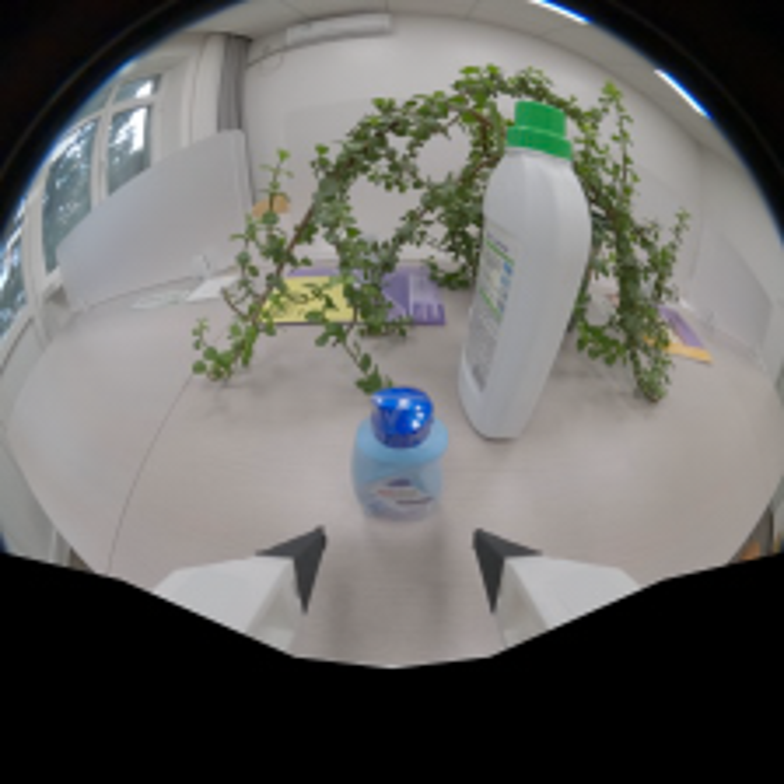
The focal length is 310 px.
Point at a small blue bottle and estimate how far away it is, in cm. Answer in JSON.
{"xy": [397, 470], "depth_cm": 14.7}
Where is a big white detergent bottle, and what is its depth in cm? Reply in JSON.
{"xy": [537, 218], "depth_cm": 12.5}
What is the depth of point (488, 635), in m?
0.14
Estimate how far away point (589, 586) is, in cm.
6.3
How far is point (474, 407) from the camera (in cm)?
24.2
